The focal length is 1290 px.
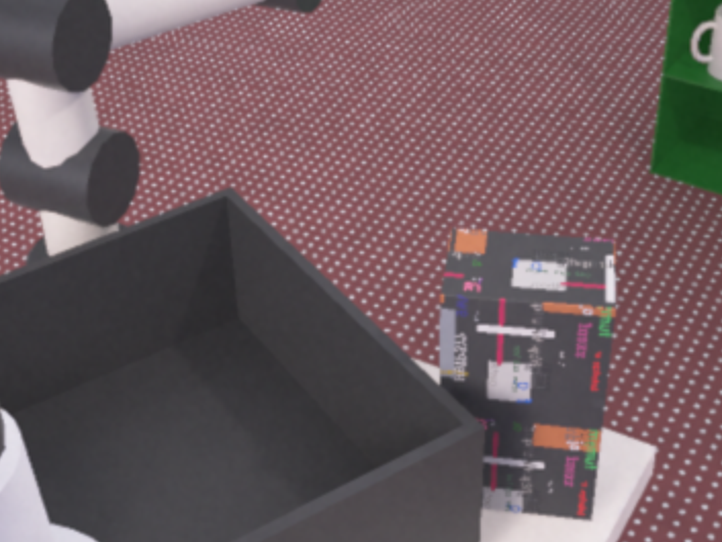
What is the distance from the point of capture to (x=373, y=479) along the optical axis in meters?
0.724

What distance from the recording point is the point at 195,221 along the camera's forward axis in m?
0.939

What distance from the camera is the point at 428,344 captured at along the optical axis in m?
2.006

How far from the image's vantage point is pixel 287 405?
0.937m

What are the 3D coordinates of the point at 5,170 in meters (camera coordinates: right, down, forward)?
(-0.271, -0.076, 0.961)

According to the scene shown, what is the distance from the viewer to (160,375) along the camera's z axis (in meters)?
0.964

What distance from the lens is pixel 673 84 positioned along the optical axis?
7.518 ft

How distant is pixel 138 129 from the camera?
2.520m

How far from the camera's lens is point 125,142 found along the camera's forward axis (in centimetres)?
97.2

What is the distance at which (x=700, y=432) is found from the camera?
1853 mm
